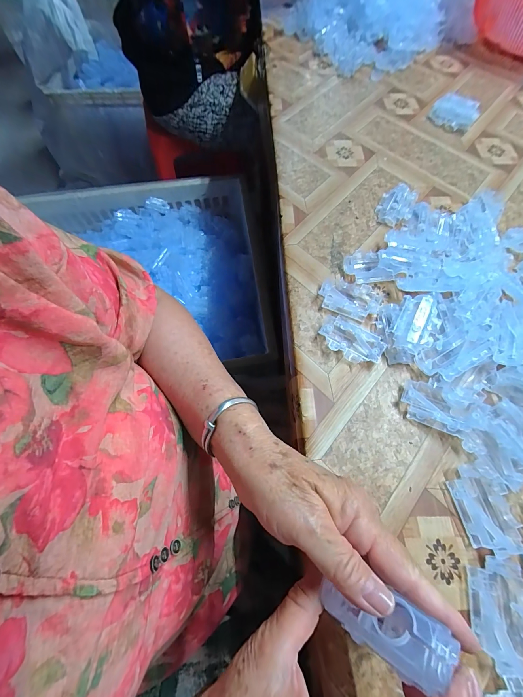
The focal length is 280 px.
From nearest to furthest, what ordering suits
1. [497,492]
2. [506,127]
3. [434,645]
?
[434,645], [497,492], [506,127]

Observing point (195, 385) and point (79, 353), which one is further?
point (195, 385)

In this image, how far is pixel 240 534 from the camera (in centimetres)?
37.3

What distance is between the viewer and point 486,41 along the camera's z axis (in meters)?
0.541

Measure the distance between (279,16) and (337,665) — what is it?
0.957 metres

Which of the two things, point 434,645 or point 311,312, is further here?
point 311,312

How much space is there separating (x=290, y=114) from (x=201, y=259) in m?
0.367

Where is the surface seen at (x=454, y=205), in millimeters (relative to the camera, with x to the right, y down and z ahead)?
(270, -199, 392)

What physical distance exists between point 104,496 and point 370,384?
250mm

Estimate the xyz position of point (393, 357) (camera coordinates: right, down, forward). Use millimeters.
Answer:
(141, 10, 300)

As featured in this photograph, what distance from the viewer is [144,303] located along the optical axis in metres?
0.264

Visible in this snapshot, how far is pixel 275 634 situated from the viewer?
16.8cm

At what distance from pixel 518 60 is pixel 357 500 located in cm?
83.0

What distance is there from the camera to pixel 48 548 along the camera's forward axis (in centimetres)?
15.7

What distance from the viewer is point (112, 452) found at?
0.641 ft

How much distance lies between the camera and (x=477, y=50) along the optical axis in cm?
53.5

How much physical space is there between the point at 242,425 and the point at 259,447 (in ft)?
0.070

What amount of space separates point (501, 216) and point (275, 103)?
0.391m

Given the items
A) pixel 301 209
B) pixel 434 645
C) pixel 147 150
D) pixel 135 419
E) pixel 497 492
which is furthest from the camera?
pixel 147 150

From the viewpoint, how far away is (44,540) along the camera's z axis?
6.00 inches

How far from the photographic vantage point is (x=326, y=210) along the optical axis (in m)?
0.387

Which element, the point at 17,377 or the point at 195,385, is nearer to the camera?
the point at 17,377

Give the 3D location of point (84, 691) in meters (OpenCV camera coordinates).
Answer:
(-0.105, 0.204, 0.167)
